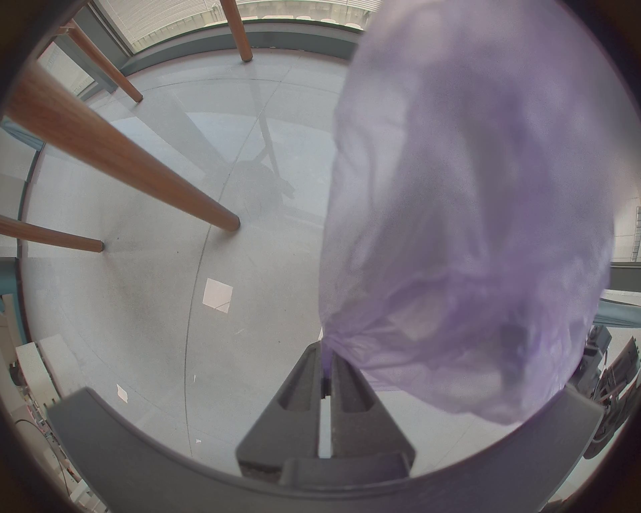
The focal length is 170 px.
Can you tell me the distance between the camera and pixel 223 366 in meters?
0.27

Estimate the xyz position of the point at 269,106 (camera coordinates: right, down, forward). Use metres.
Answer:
(-0.114, -0.339, 0.304)

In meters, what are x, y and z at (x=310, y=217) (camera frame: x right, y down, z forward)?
(-0.017, -0.068, 0.290)

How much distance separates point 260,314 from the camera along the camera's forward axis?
11.06 inches

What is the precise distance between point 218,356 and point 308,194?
34.4 centimetres

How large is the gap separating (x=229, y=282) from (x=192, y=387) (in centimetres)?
25.7

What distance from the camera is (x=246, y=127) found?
300mm

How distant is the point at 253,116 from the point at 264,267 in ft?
1.09

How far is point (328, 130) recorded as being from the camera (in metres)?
0.30

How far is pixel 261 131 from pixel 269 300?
336 millimetres

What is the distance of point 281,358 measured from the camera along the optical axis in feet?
0.90

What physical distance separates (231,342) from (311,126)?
17.64 inches

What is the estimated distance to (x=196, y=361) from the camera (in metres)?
0.27

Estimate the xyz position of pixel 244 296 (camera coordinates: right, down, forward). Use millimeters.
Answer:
(-132, 68, 282)

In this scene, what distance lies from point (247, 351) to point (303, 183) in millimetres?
319

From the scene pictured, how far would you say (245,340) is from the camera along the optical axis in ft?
0.91

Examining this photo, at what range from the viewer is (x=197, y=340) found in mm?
270

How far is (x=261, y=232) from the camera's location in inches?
11.43
